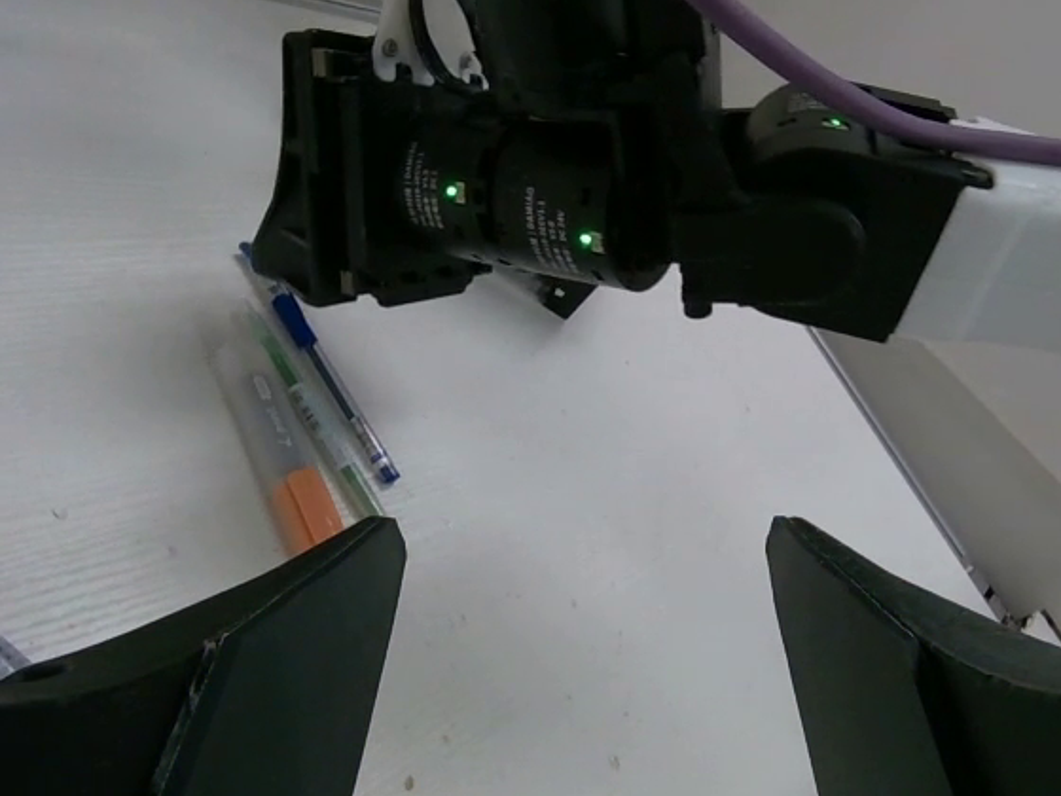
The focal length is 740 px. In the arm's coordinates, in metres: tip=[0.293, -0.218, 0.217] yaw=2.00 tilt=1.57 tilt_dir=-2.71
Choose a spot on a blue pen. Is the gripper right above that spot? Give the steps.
Blue pen: at (381, 467)
Going straight down, the gripper lands at: (290, 770)
Error right in the picture ≈ 0.006 m
Error up in the picture ≈ 0.145 m
Picture right, in the arm's axes = (cos(yaw), sin(yaw)) = (cos(2.00), sin(2.00)) = (-0.416, 0.909)
Picture up, in the arm's axes = (-sin(yaw), cos(yaw)) = (-0.909, -0.416)
Move = error right × picture right + error up × picture up = 0.006 × (-0.416, 0.909) + 0.145 × (-0.909, -0.416) = (-0.134, -0.055) m
Target = tip + move = (0.293, -0.218) + (-0.134, -0.055) = (0.159, -0.273) m
Length of the move = √((-0.134)² + (-0.055)²) = 0.145 m
Lined up (within 0.02 m)? 0.145 ≥ 0.02, so no
